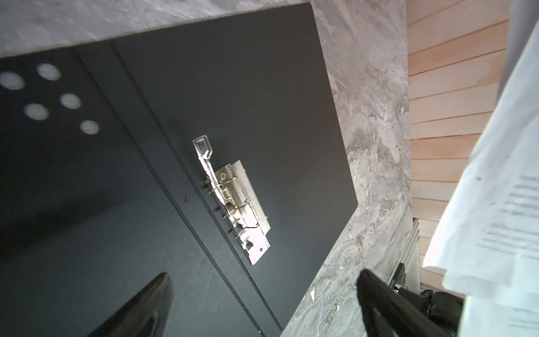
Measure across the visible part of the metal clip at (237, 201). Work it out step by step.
Actual size ≈ 12.9 cm
Opposite edges: (204, 135), (264, 252)
Size in the image = √((264 − 204)² + (252 − 135)²) = 131 px
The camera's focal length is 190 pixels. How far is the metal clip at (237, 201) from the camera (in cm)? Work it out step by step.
Distance from the camera = focal length × actual size ÷ size in the image = 190 × 12.9 ÷ 131 = 18.7 cm
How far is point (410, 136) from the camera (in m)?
0.630
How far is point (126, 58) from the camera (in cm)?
12.3
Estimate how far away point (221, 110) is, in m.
0.167
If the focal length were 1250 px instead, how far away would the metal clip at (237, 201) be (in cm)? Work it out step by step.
Distance from the camera = focal length × actual size ÷ size in the image = 1250 × 12.9 ÷ 131 = 123.1 cm
